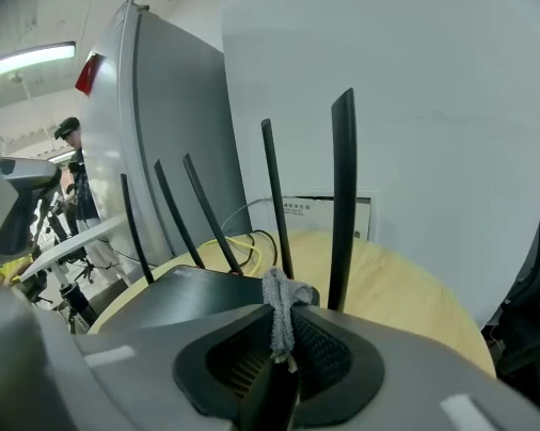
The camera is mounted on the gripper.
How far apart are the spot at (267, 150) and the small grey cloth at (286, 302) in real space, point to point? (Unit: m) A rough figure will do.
0.13
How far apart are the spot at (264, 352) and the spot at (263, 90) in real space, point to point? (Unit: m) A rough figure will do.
0.52
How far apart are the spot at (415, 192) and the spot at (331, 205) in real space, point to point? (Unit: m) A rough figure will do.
0.19
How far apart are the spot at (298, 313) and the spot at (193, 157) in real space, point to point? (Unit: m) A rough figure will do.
0.55
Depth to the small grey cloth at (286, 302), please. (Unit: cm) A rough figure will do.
10
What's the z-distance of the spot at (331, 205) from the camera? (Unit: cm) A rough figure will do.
36
